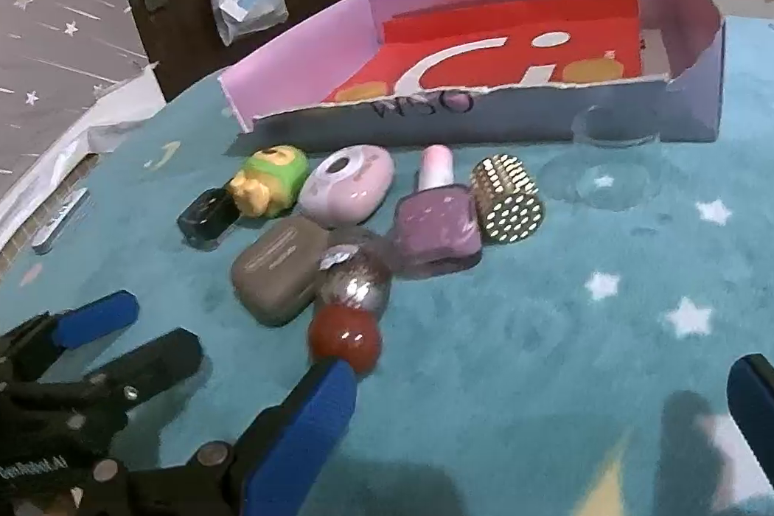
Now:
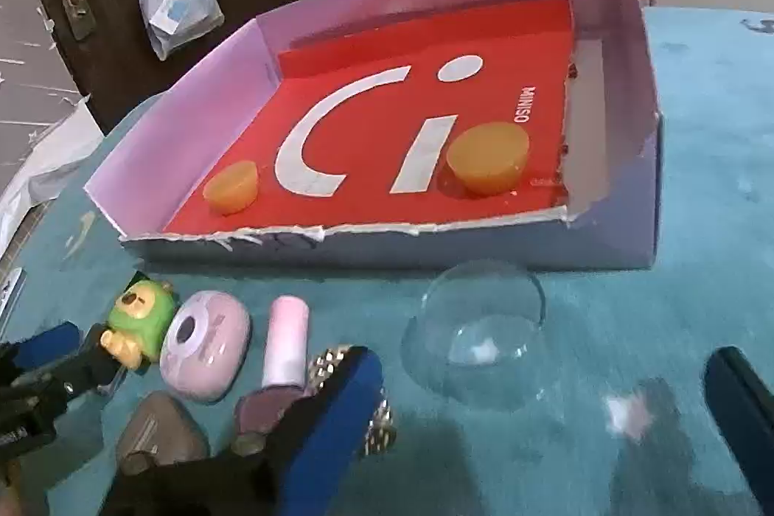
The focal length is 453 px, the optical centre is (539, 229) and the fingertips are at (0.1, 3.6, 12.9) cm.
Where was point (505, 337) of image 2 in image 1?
[619, 173]
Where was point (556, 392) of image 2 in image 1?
[660, 198]
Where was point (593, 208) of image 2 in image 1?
[684, 76]
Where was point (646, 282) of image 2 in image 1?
[714, 146]
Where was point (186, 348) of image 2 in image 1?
[339, 175]
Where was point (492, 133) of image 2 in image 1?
[595, 62]
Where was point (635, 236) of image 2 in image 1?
[707, 113]
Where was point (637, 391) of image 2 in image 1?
[718, 199]
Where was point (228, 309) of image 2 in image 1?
[380, 153]
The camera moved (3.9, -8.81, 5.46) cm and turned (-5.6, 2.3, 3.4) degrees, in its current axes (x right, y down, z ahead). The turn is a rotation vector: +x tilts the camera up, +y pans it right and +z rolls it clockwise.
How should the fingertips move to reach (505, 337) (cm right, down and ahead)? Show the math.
In image 1: (619, 173)
Lens distortion: small
With the camera's turn undone = (619, 173) rotated by (5.6, -2.3, -3.4) degrees = (597, 124)
Parallax in y = 124 - 337 = -213 px
Pixels from centre = 124 - 229 = -105 px
Depth = (focal length * move down - pixels from centre * move ahead) / parallax = (453 * (-8.81) - (-105) * 5.46) / (-213) = (-3990.93 - (-573.3)) / (-213) = -3417.63 / (-213) = 16.0 cm
Right of the camera = (x - centre x) * depth / focal length = (505 - 539) * 16.0 / 453 = -1.2 cm
Down from the camera = (y - centre y) * depth / focal length = (337 - 229) * 16.0 / 453 = 3.8 cm
From the fingertips = (right, down, depth) - fingertips = (-1.2, 3.8, 16.0) - (0.1, 3.6, 12.9) = (-1.3, 0.2, 3.1) cm
If I closed now, would that point be between the fingertips? no
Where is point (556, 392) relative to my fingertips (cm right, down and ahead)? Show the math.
In image 1: (660, 198)
Lens distortion: small
With the camera's turn undone = (660, 198) rotated by (5.6, -2.3, -3.4) degrees = (639, 147)
Parallax in y = 147 - 392 = -245 px
Pixels from centre = 147 - 229 = -82 px
Depth = (focal length * move down - pixels from centre * move ahead) / parallax = (453 * (-8.81) - (-82) * 5.46) / (-245) = (-3990.93 - (-447.72)) / (-245) = -3543.21 / (-245) = 14.5 cm
Right of the camera: about 0.6 cm
Down from the camera: about 5.4 cm
From the fingertips = (right, down, depth) - fingertips = (0.6, 5.4, 14.5) - (0.1, 3.6, 12.9) = (0.5, 1.8, 1.6) cm
If I closed now, would that point be between the fingertips? no
